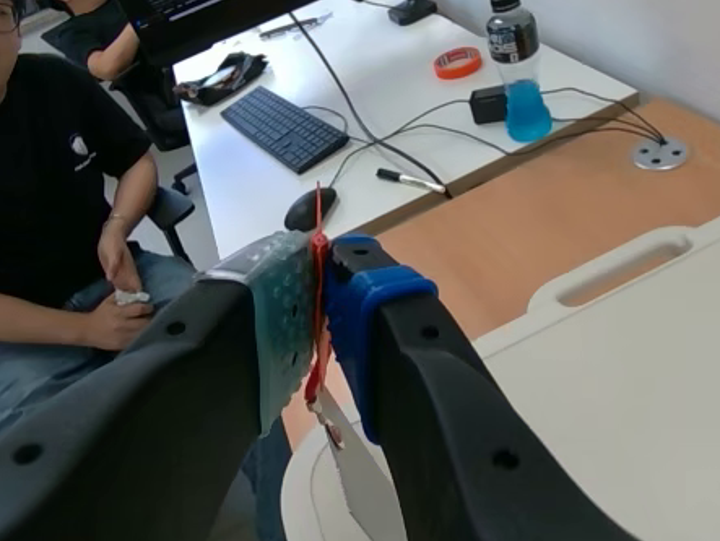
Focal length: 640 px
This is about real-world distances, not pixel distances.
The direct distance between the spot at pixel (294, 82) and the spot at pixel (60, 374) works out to 75 centimeters.
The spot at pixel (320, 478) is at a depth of 40 centimeters.
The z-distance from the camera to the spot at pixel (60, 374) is 115 centimeters.
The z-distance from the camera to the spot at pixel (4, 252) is 117 centimeters.
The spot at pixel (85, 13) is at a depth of 240 centimeters.
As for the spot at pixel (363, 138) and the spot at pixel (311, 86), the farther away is the spot at pixel (311, 86).
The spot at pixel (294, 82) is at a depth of 139 centimeters.
